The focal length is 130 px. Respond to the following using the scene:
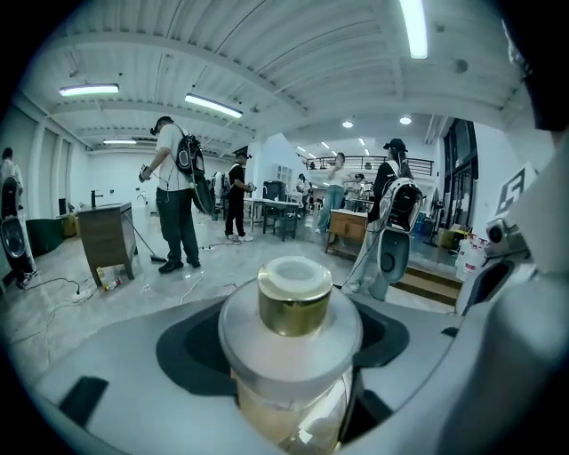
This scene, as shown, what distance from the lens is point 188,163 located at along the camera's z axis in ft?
3.54

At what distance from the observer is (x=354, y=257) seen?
88.12 inches

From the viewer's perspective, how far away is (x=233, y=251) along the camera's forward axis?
2.04 meters

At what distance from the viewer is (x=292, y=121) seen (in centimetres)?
280.4

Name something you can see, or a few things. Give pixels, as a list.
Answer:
- small container (294,307)

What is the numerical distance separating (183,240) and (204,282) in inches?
22.47

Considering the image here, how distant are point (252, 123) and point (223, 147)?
210.8 cm

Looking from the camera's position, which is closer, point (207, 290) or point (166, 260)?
point (207, 290)

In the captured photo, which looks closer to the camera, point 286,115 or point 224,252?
point 224,252

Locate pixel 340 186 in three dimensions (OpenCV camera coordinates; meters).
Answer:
(1.051, -0.831, 2.466)

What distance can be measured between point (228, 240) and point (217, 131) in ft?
12.33

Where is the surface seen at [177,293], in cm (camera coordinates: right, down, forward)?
(-99.4, 59.2, 94.9)

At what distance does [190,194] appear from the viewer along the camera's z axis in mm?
1252

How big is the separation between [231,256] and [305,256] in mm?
1142

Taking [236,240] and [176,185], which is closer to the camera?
[176,185]

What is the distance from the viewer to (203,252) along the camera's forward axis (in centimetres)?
181.5

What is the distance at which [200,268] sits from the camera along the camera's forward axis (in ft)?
4.62

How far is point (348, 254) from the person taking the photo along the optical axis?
2.35 m
